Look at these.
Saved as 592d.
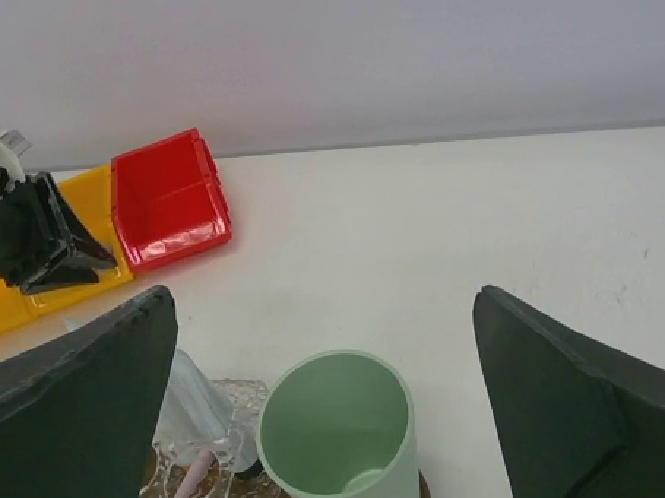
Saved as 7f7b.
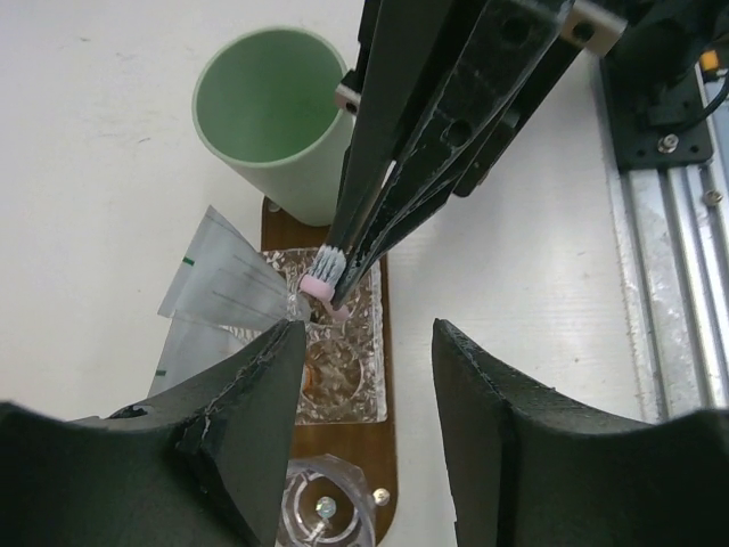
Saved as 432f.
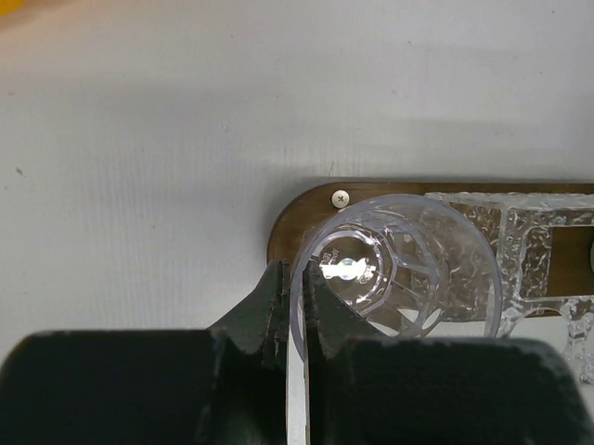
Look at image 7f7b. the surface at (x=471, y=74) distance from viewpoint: 13 cm
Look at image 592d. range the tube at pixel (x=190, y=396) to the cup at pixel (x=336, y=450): 11 cm
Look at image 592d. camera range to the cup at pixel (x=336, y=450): 38 cm
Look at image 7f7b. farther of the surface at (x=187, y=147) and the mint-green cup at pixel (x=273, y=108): The surface at (x=187, y=147)
